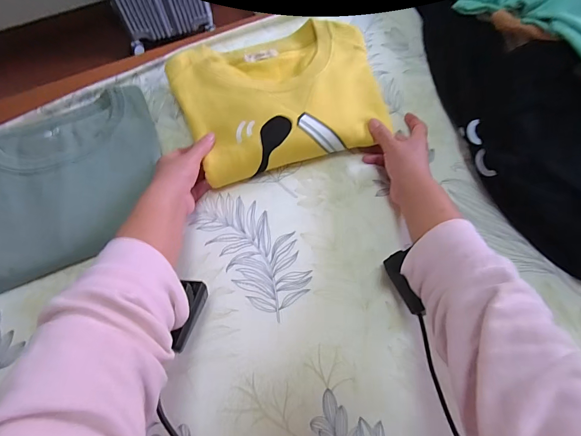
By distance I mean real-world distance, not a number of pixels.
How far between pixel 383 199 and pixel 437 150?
12.6 centimetres

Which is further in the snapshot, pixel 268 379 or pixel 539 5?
pixel 539 5

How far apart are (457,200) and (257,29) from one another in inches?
18.01

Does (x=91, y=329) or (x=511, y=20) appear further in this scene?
(x=511, y=20)

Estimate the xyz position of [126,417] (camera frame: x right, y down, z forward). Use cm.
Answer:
(-10.0, 12.2, 20.5)

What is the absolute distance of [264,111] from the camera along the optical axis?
0.453 metres

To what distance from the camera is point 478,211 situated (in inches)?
17.40

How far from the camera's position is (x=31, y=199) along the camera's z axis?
17.33 inches

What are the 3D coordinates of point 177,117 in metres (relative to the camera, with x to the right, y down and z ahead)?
(-0.178, -0.159, 0.527)

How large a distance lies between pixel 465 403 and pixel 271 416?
0.187 metres

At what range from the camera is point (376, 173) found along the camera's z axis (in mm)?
480

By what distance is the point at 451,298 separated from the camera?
0.277 m

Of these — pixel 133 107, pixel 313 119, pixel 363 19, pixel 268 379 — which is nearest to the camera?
pixel 268 379

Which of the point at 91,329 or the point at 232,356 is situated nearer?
the point at 91,329

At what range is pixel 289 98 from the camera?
1.508 ft

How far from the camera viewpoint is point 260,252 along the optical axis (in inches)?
16.54

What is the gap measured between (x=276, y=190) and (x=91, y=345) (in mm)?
294

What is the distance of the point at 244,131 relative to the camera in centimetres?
44.7

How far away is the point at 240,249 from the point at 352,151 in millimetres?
222

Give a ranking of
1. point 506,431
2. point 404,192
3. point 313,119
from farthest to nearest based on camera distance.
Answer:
point 313,119 → point 404,192 → point 506,431

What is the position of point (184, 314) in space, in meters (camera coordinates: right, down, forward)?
(-0.097, 0.088, 0.305)

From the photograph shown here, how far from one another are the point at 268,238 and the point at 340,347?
0.508ft

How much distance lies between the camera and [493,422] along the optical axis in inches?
8.33
